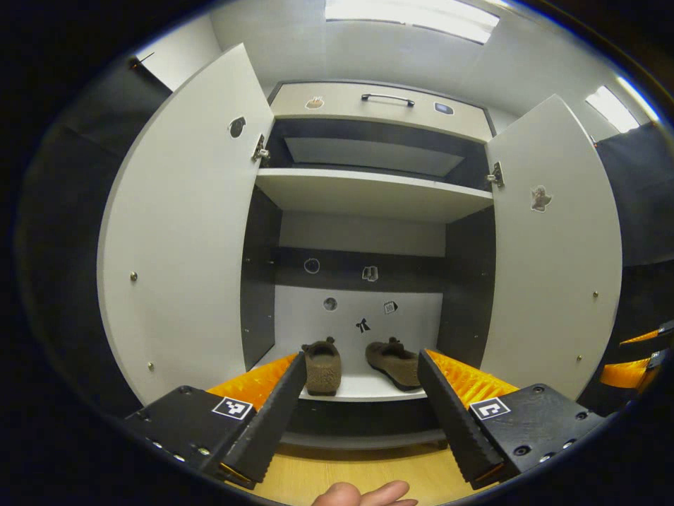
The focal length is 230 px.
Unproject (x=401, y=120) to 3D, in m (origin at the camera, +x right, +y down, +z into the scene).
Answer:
(0.113, -0.295, 0.356)

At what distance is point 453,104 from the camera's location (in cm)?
35.8

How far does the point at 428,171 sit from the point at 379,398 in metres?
0.642

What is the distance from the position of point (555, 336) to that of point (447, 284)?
0.376m

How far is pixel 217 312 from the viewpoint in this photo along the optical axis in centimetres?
28.3

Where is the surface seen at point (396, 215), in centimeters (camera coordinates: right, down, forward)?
(15.3, -11.2, 56.0)

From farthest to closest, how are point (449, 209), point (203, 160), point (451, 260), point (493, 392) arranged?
point (451, 260) → point (449, 209) → point (203, 160) → point (493, 392)

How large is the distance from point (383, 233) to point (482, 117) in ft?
1.461

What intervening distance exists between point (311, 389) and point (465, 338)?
1.164 ft

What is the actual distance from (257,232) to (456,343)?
1.778 feet

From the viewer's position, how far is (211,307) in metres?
0.269

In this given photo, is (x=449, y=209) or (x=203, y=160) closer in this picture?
(x=203, y=160)

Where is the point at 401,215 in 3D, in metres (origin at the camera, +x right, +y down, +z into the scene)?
(0.165, -0.110, 0.555)

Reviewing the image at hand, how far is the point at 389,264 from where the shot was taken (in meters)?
0.603

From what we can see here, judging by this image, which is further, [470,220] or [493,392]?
[470,220]

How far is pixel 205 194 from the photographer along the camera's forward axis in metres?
0.235

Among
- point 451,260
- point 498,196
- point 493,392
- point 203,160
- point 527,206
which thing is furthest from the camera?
point 451,260

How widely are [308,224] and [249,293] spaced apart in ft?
0.918

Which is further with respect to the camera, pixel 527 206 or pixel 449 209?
pixel 449 209

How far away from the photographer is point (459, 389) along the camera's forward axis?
8.2 centimetres

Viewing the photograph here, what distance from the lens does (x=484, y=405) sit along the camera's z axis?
0.057 m

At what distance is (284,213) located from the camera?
61.1 centimetres

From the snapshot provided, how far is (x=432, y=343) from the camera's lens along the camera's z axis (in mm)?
577
